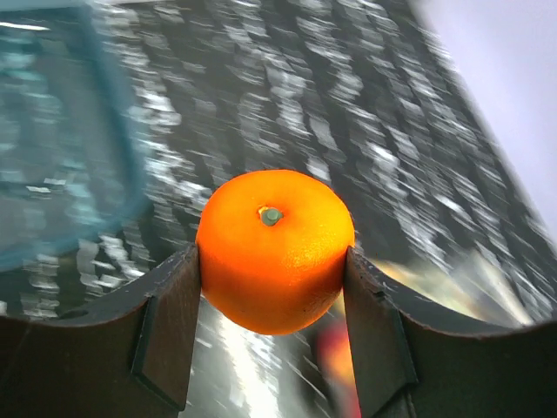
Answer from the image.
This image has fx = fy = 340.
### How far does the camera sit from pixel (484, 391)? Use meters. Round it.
The camera is 0.05 meters from pixel (484, 391).

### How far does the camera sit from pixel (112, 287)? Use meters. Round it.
The camera is 0.39 meters from pixel (112, 287).

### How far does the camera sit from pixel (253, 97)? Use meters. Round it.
The camera is 0.53 meters from pixel (253, 97).

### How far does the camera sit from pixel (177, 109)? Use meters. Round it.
The camera is 0.48 meters from pixel (177, 109).

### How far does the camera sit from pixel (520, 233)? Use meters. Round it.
The camera is 0.59 meters from pixel (520, 233).

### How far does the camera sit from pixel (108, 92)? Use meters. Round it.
The camera is 0.46 meters from pixel (108, 92).

